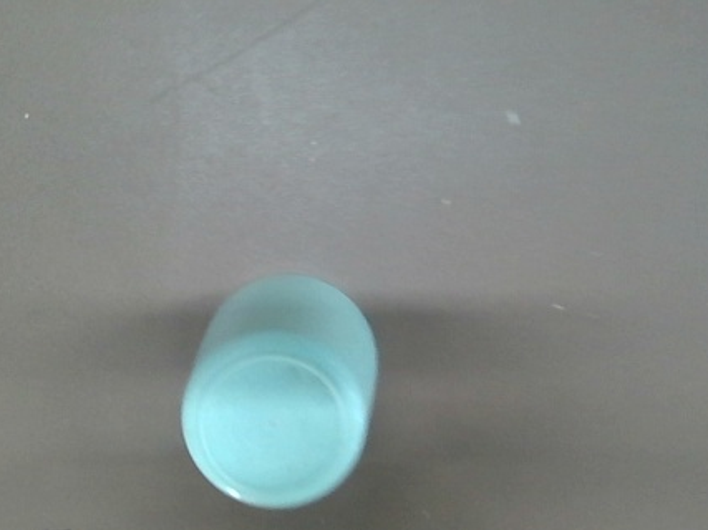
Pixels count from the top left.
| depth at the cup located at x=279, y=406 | 19.0 centimeters |
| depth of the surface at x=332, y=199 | 26.8 centimeters |
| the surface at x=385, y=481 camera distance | 27.8 centimeters |
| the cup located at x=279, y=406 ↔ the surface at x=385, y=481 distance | 10.9 centimeters |
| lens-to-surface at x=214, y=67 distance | 26.2 centimeters |
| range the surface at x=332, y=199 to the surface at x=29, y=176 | 12.7 centimeters |
